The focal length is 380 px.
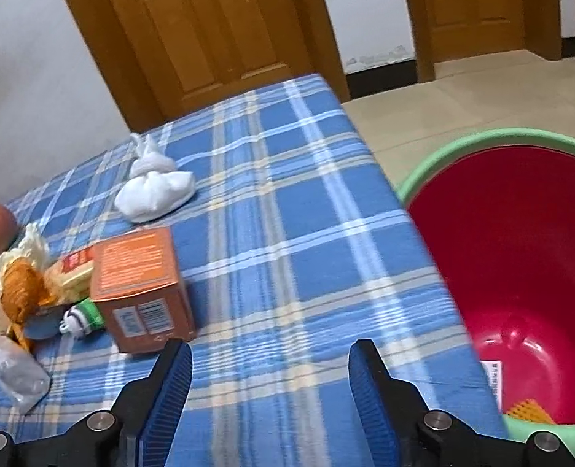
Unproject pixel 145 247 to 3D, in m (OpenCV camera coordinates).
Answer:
(-0.072, 0.007, 0.185)

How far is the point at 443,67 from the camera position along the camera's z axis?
168.6 centimetres

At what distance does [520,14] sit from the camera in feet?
5.20

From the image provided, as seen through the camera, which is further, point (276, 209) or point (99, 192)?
point (99, 192)

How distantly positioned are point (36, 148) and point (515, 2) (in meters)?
2.61

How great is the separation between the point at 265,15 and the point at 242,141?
1.49 m

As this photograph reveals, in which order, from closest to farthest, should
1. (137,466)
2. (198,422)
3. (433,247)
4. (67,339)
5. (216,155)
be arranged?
(137,466) → (198,422) → (67,339) → (433,247) → (216,155)

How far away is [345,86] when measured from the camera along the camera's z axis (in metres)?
1.59

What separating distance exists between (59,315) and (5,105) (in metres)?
1.72

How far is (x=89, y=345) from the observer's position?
20.8 cm

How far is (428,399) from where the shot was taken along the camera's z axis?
0.446 feet

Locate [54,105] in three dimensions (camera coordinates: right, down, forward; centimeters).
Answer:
(-102.6, -58.3, 139.5)

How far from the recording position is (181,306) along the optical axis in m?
0.18

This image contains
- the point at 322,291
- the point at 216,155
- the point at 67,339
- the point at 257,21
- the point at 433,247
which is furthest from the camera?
the point at 257,21

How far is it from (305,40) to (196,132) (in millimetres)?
1477

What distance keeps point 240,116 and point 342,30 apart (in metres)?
1.30

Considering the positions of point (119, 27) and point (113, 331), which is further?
point (119, 27)

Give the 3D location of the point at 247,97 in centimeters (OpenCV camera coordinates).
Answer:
(-4.5, -15.6, 41.6)

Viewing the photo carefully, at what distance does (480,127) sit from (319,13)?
2.547 feet

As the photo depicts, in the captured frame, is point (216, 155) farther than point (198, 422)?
Yes

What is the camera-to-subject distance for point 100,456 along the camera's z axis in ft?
0.20

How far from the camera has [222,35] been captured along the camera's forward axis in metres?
1.56

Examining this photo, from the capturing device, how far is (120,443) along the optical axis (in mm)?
67
